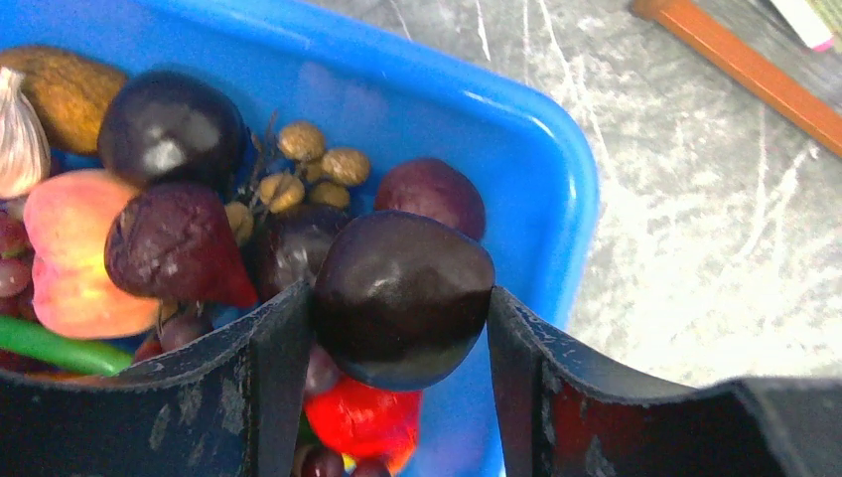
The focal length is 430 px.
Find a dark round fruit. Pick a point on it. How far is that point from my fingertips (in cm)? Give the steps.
Where the fingertips would meet: pixel (402, 291), depth ≈ 14.9 cm
Dark round fruit: pixel (403, 293), depth ≈ 12.3 cm
Forward = object depth - fingertip depth = 12.3 - 14.9 = -2.6 cm
Right of the fingertips ≈ 0.1 cm
Down from the fingertips ≈ -0.2 cm
Distance = √(forward² + right² + down²) = √((-2.6)² + 0.1² + (-0.2)²) = 2.6 cm
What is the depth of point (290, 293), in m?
0.127
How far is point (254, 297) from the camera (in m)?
0.198
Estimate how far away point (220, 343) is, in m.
0.090
